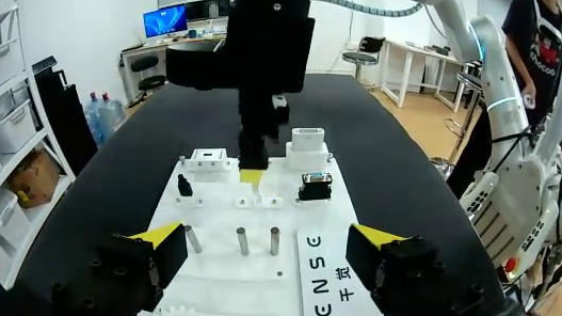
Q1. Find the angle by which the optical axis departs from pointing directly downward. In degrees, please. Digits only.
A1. 54

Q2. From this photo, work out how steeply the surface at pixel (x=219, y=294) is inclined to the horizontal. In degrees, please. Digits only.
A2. 2

